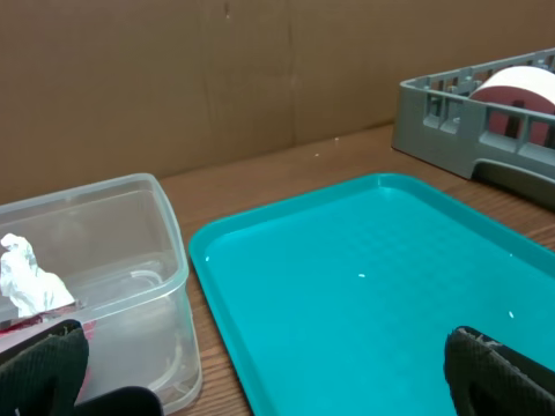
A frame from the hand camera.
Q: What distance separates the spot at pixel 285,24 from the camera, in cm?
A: 57.1 cm from the camera.
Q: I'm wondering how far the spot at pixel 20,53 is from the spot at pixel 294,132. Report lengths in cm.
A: The distance is about 41.0 cm.
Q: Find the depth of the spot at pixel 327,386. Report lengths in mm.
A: Looks like 264 mm.
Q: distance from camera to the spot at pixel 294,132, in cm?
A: 65.8 cm from the camera.
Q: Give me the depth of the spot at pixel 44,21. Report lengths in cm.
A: Roughly 45.8 cm.
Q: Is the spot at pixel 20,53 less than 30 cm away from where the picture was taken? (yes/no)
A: No
